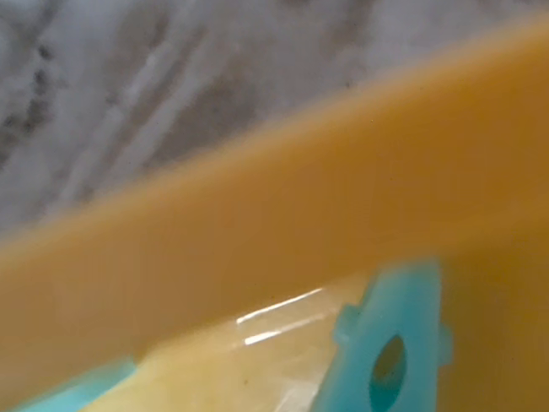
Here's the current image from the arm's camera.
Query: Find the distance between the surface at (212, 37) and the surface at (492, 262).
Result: I get 53 mm.
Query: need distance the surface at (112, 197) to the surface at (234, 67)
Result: Roughly 30 mm.
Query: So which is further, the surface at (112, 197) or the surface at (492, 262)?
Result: The surface at (112, 197), I'd say.
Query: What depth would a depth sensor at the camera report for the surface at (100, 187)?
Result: Approximately 105 mm.
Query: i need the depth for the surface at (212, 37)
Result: The surface at (212, 37) sits about 93 mm away.
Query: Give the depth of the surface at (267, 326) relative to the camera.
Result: Maybe 96 mm.
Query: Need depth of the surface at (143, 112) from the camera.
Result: It's 99 mm away.
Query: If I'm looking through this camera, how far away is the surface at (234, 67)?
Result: That's 92 mm.
